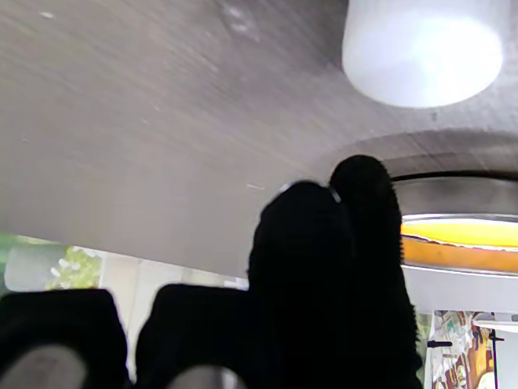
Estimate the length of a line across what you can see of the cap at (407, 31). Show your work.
Physical span ≈ 3.0 cm
Edge pixels: (344, 31), (509, 31)
Span in the image = 509 - 344 = 165 px
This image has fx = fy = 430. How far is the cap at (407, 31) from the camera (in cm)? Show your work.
Distance = focal length × physical span / span in the image = 430 × 3.0 / 165 = 7.8 cm
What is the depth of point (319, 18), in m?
0.096
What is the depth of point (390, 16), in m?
0.078
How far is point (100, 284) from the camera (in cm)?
48.1
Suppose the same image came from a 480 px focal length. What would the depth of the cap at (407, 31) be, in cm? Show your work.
Distance = focal length × physical span / span in the image = 480 × 3.0 / 165 = 8.7 cm
